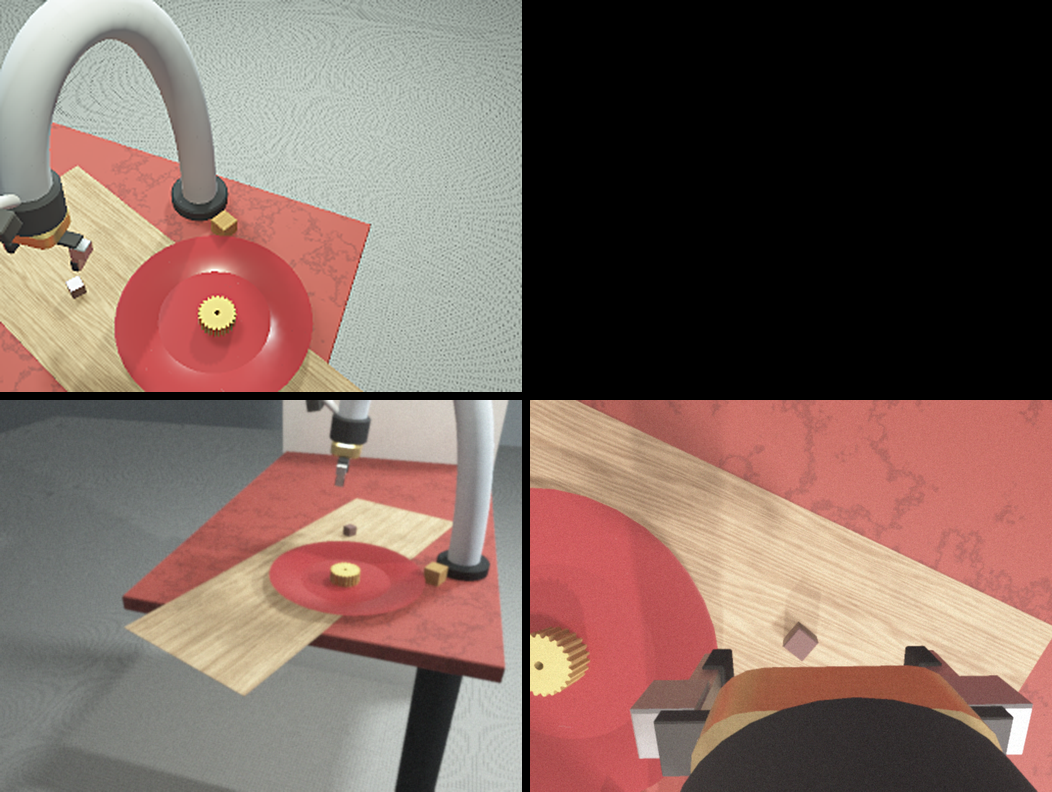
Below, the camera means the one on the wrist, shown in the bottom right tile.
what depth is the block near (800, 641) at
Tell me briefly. About 0.234 m from the camera.
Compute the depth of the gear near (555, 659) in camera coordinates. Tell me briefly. Roughly 0.231 m from the viewpoint.
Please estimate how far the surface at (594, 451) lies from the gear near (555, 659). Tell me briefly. That's roughly 0.161 m.
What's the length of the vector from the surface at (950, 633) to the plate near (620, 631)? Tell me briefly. Close to 0.274 m.
